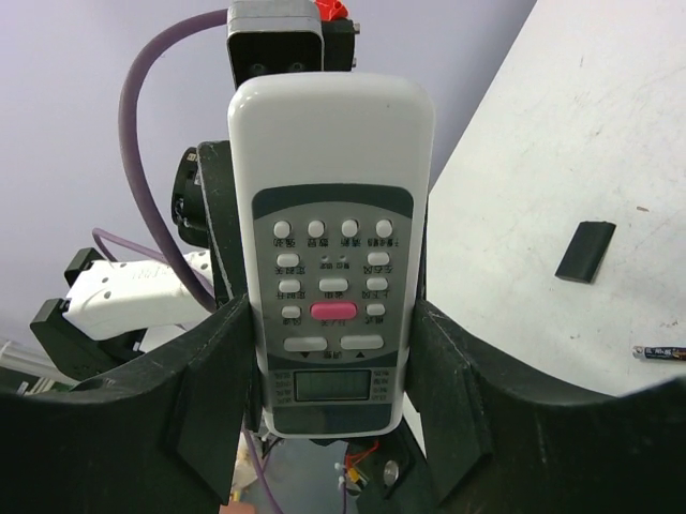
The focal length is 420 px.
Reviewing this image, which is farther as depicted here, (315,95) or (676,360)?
(676,360)

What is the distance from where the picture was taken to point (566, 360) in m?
0.384

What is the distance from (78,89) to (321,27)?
64.5cm

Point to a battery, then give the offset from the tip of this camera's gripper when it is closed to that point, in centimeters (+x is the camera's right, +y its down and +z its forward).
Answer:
[659,350], offset (23.9, 5.2, 16.0)

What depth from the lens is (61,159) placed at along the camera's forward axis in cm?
69.9

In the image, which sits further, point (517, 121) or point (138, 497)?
point (517, 121)

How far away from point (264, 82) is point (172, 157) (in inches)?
26.59

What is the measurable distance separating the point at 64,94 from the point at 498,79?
0.704 metres

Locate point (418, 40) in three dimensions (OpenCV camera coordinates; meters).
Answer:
(0.134, -0.370, 0.720)

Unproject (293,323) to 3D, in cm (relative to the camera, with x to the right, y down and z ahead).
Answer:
(-1.5, 2.2, 13.7)

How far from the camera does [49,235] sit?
0.747 metres

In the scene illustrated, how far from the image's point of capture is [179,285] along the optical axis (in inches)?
14.13

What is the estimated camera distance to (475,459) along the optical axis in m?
0.080

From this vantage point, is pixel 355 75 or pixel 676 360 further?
pixel 676 360

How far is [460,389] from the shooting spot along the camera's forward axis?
3.49 inches

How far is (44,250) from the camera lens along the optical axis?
756 mm

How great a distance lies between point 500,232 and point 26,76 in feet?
2.424

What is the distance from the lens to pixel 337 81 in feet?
0.353
